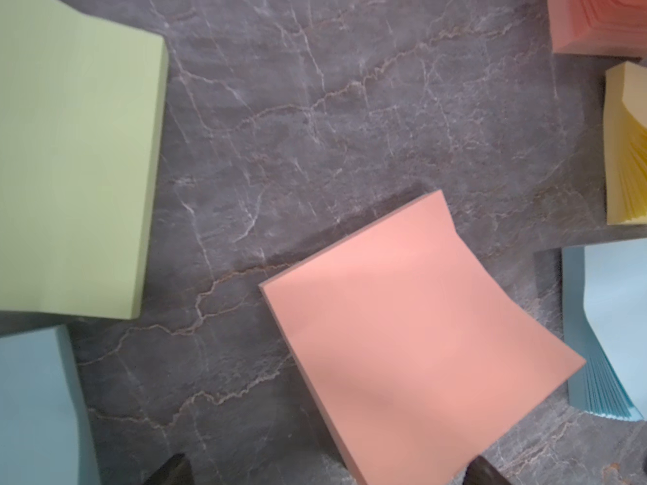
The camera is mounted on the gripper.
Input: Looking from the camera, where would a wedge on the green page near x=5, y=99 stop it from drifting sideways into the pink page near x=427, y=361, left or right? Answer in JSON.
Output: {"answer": "right"}
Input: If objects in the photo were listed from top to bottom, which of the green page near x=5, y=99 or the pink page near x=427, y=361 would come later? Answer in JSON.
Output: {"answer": "the pink page"}
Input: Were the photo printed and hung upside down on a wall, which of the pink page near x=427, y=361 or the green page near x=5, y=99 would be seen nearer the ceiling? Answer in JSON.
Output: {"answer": "the pink page"}
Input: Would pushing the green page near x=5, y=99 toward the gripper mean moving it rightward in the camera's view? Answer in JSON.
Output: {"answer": "yes"}
